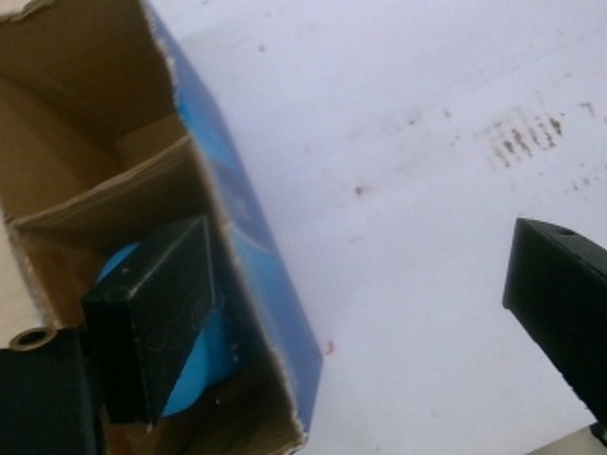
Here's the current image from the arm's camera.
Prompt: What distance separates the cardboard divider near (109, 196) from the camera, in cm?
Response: Roughly 20.7 cm from the viewpoint.

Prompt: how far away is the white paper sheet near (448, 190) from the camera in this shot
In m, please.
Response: 0.349 m from the camera.

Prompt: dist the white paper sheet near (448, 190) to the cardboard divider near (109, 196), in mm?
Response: The distance is about 263 mm.

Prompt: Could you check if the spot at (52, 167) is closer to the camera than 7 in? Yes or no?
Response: No.

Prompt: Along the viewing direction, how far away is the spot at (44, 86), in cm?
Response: The spot at (44, 86) sits about 26.4 cm away.

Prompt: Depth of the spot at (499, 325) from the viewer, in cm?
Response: I'd estimate 33.8 cm.

